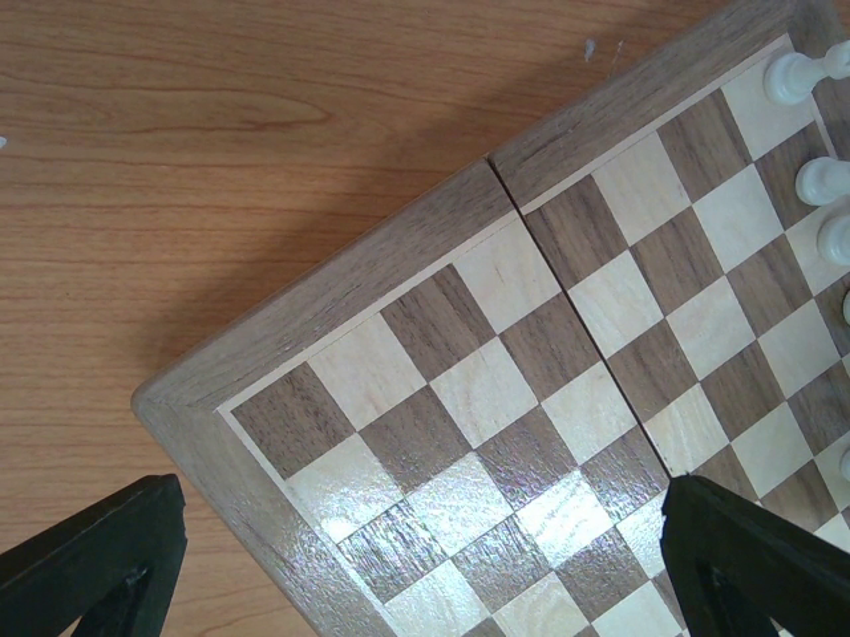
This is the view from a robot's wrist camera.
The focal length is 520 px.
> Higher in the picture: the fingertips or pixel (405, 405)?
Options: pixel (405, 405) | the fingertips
pixel (405, 405)
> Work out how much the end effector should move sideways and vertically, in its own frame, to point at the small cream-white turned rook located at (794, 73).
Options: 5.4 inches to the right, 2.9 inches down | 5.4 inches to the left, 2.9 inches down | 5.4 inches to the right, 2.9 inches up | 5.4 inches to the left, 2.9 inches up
5.4 inches to the right, 2.9 inches up
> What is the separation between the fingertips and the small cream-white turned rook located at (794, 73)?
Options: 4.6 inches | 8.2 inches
8.2 inches
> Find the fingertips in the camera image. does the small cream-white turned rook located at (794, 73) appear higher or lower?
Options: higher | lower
higher
